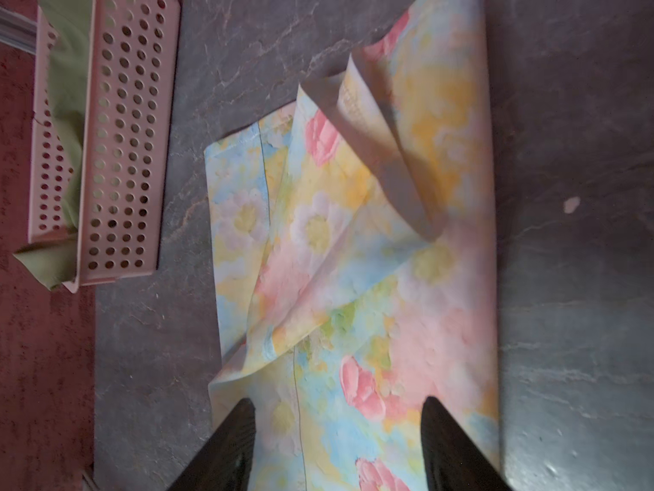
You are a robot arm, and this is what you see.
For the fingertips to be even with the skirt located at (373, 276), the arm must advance 2.8 inches.
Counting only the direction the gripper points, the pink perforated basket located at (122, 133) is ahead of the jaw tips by 10.9 inches.
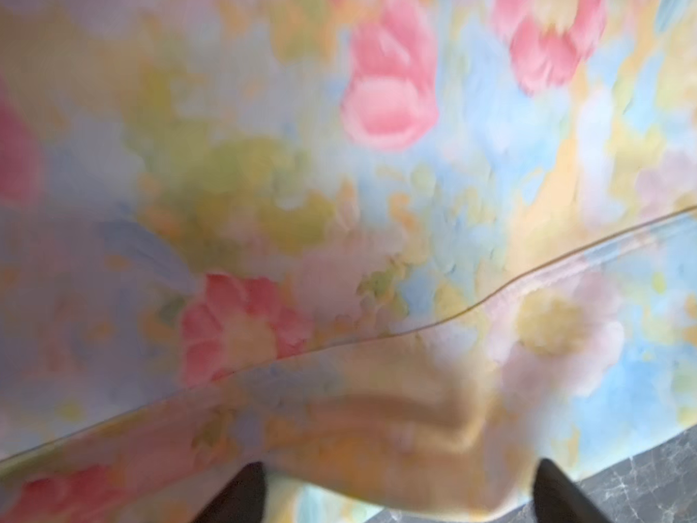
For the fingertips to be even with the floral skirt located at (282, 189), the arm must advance 1.6 inches.
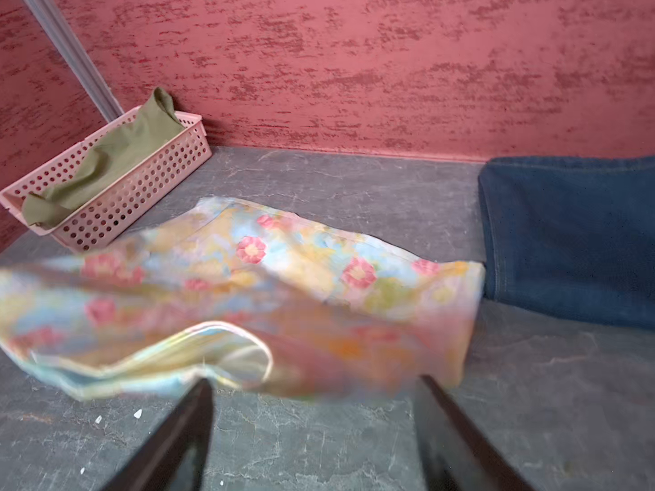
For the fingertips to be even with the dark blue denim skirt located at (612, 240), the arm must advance 8.2 inches.
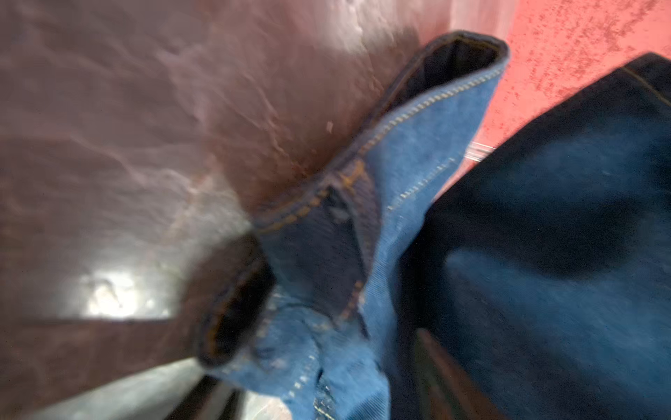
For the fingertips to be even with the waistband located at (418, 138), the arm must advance 1.3 inches.
